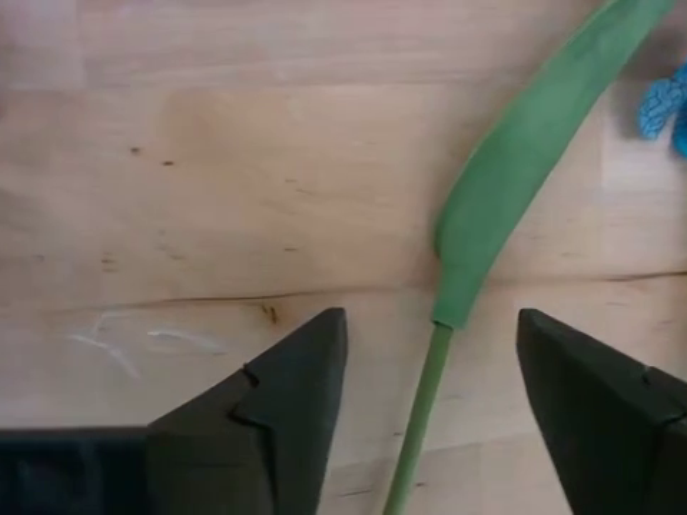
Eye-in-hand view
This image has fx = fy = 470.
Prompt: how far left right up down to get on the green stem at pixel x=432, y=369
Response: 0.1 in left and 0.3 in down

